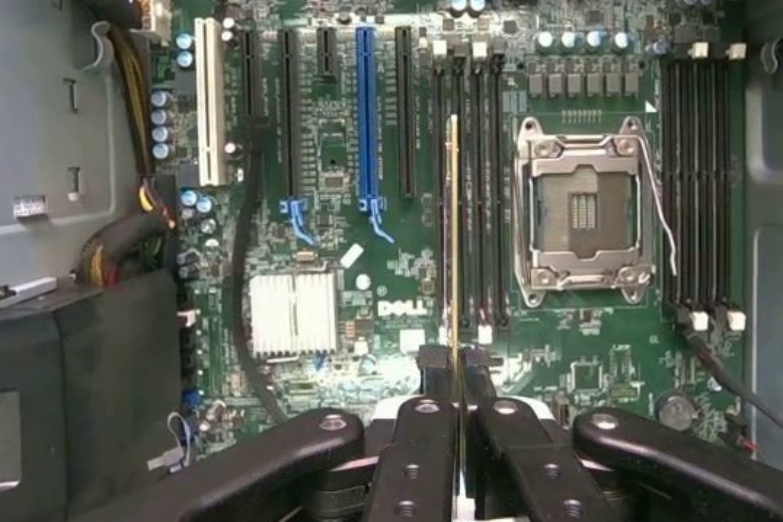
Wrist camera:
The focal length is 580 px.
<question>Scanning the image from left to right, is the CPU socket passed before the finned heatsink?
Options: no | yes</question>
<answer>no</answer>
<question>After a horizontal mirror of the image, is the finned heatsink found to the right or left of the CPU socket?
Options: right | left</question>
<answer>right</answer>
<question>If pixels are streamed from the bottom row upward, does the CPU socket arrive before the finned heatsink?
Options: no | yes</question>
<answer>no</answer>
<question>If the photo is rotated 90 degrees clockwise, which ends up farther left: the CPU socket or the finned heatsink?
Options: the CPU socket | the finned heatsink</question>
<answer>the finned heatsink</answer>
